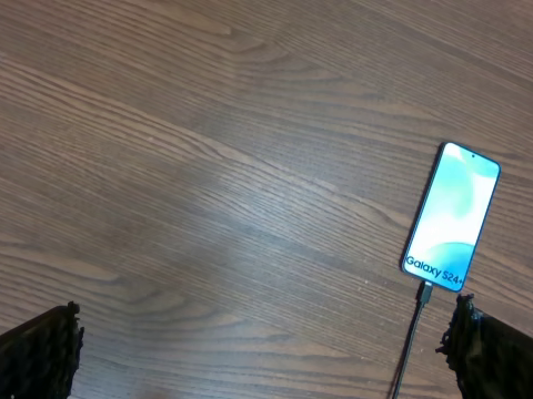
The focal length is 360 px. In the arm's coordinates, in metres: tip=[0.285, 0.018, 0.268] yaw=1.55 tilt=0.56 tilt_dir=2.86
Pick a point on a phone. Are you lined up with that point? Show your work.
Phone: at (444, 237)
Going straight down, the gripper lands at: (209, 256)
Offset right in the picture ≈ 0.257 m
Offset up in the picture ≈ 0.020 m
Picture right, in the arm's axes = (cos(yaw), sin(yaw)) = (cos(1.55), sin(1.55)) = (0.021, 1.000)
Picture up, in the arm's axes = (-sin(yaw), cos(yaw)) = (-1.000, 0.021)
Move = offset right × picture right + offset up × picture up = 0.257 × (0.021, 1.000) + 0.020 × (-1.000, 0.021) = (-0.015, 0.257) m
New position = tip + move = (0.285, 0.018) + (-0.015, 0.257) = (0.270, 0.275) m
Distance to move = √((-0.015)² + 0.257²) = 0.257 m
Lined up (within 0.02 m)? 0.257 ≥ 0.02, so no
